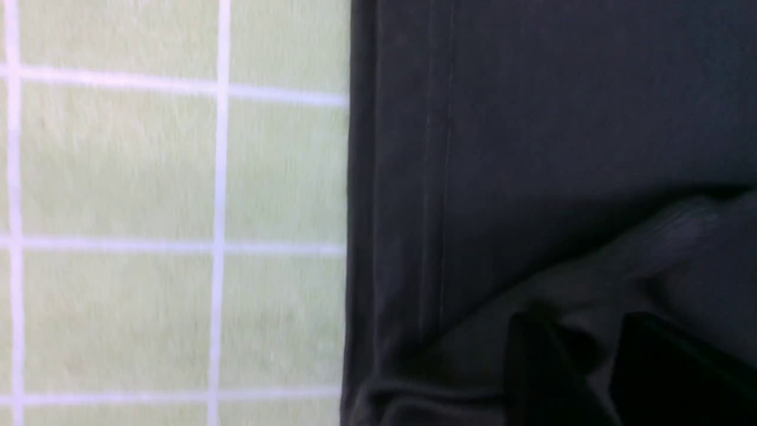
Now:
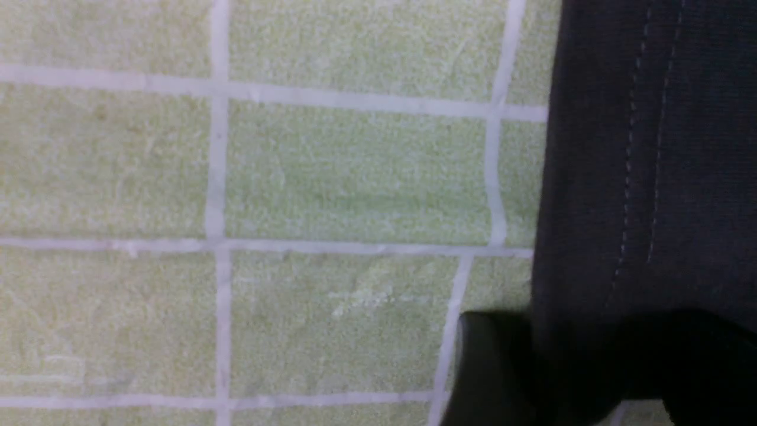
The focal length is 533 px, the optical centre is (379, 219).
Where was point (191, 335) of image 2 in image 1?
out of view
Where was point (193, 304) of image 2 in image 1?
out of view
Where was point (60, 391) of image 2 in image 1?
out of view
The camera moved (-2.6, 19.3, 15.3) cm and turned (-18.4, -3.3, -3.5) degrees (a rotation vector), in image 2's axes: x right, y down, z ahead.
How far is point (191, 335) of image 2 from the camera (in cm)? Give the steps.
In image 1: out of view, so can't triangulate
Depth by eye ≈ 10.8 cm
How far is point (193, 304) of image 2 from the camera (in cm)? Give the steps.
In image 1: out of view, so can't triangulate
Depth by eye ≈ 10.5 cm
